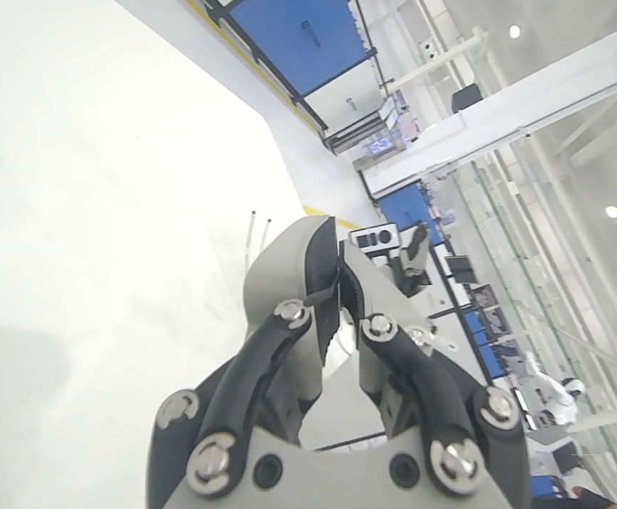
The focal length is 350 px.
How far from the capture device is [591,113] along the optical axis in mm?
3048

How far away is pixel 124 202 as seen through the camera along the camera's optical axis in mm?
330

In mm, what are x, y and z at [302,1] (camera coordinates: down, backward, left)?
(-1762, -2213, 49)

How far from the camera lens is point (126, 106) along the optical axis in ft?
1.241

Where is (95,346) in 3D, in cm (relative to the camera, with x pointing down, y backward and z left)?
(6.8, -25.9, 15.8)

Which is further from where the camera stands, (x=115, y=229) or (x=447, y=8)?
(x=447, y=8)

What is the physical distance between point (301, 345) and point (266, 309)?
20 mm

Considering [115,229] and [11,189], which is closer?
[11,189]

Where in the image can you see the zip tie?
(320, 297)

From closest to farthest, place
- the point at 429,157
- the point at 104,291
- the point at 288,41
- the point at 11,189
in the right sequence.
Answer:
the point at 11,189 < the point at 104,291 < the point at 288,41 < the point at 429,157

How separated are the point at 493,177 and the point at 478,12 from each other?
84.60 inches

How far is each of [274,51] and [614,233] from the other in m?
3.990

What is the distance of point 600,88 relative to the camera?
2.200m

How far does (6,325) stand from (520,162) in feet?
16.209

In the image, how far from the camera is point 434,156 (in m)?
3.093

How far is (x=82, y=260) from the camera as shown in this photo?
0.274 meters

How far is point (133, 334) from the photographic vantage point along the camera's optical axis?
289 mm

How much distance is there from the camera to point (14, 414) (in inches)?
7.88
